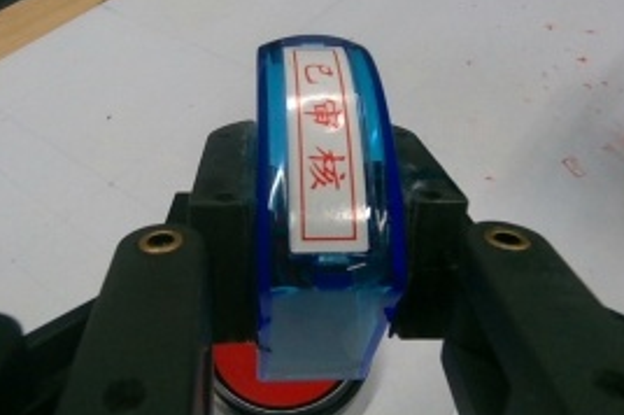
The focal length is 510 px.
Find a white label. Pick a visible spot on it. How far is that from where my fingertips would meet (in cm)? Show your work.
Where the fingertips would meet: pixel (304, 176), depth: about 10.8 cm
White label: pixel (327, 199), depth: about 7.7 cm
Ahead = object depth - fingertip depth = 7.7 - 10.8 = -3.1 cm
Right of the fingertips: about 0.2 cm
Down from the fingertips: about 0.5 cm
Straight-line distance = sqrt(ahead^2 + right^2 + down^2) = sqrt((-3.1)^2 + 0.2^2 + 0.5^2) = 3.1 cm
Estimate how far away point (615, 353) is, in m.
0.05
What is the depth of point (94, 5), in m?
0.39
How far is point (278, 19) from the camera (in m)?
0.37
